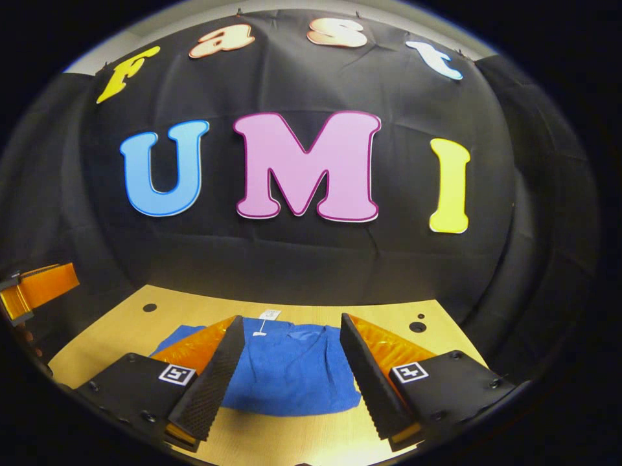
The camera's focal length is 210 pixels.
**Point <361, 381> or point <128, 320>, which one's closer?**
It looks like point <361, 381> is nearer.

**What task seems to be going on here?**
Handling or folding a piece of clothing

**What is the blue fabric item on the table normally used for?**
Wearing, it looks like a shirt

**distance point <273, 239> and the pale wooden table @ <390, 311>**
Estimated: 45.1 centimeters.

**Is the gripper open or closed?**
Open

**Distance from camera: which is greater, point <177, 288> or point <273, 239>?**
I think point <177, 288>.

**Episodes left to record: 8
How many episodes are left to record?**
8 episodes

